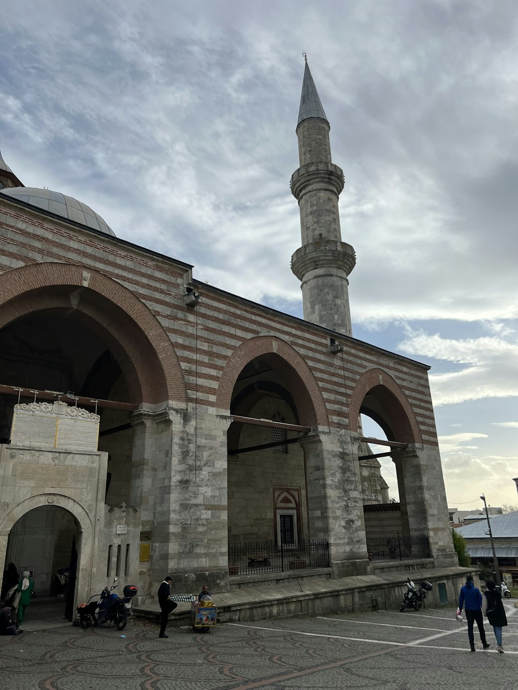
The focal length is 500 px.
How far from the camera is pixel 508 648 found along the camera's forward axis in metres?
7.56

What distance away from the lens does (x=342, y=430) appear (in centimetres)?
1554

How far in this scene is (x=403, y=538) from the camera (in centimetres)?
1770

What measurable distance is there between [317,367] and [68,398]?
7579 mm

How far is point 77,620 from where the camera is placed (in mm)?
8914

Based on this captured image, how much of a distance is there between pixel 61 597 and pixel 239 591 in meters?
4.90

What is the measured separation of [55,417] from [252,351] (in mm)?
5604

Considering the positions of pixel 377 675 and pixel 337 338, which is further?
pixel 337 338

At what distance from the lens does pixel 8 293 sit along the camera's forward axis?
9875 millimetres

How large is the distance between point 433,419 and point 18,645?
15822 millimetres

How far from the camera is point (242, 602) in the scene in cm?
1039

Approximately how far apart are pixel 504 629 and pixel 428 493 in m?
7.57

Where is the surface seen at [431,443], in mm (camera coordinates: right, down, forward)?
(6477, 3690, 18891)

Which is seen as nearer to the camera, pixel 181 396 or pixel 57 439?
pixel 57 439

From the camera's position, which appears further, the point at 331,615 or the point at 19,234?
the point at 331,615

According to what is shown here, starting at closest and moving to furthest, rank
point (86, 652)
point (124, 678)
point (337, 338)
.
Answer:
1. point (124, 678)
2. point (86, 652)
3. point (337, 338)

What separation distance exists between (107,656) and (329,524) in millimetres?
8221

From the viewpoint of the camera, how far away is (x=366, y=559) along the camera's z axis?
47.6ft

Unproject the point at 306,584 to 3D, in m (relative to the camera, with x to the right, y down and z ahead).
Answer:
(1.18, 5.94, 12.52)

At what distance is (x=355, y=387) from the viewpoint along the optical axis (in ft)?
54.4

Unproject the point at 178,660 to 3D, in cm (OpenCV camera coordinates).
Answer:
(-107, 420, 669)

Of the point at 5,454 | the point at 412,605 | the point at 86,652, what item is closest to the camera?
the point at 86,652

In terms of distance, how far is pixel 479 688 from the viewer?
5301 mm
